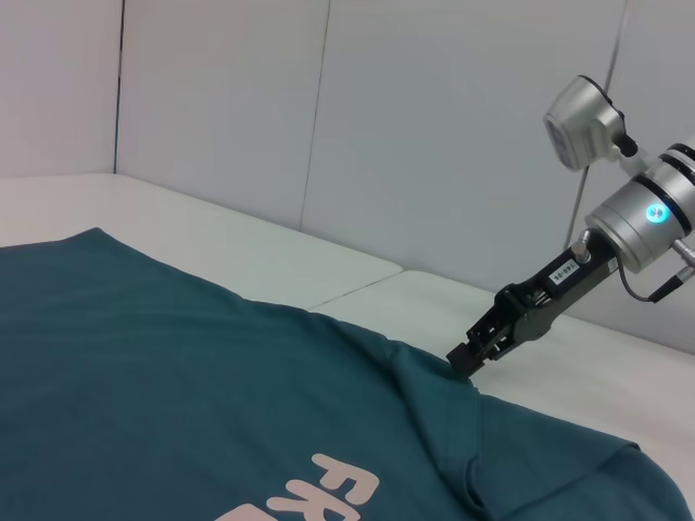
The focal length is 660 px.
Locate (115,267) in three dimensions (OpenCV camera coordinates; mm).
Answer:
(-241, 3, 712)

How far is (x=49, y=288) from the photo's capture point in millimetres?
633

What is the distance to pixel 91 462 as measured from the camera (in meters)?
0.393

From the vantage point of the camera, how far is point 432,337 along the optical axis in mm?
682

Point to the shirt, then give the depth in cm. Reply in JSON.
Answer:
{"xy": [164, 359], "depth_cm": 53.2}

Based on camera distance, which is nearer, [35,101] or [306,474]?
[306,474]

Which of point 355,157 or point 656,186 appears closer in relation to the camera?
point 656,186

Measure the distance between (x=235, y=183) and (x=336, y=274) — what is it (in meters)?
0.316

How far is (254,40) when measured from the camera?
3.278 feet

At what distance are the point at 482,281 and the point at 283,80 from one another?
16.43 inches

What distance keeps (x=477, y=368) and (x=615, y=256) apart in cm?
14.5

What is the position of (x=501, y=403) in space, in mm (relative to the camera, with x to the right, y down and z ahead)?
(129, 112, 536)

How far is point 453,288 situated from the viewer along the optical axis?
33.93 inches

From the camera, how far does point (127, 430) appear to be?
1.413ft

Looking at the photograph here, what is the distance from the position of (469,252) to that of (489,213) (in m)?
0.059

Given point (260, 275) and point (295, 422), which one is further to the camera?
point (260, 275)

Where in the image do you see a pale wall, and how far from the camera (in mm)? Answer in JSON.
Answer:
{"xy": [327, 130], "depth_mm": 964}

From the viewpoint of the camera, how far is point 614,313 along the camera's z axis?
79.9 centimetres

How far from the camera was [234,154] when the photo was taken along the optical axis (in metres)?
1.057
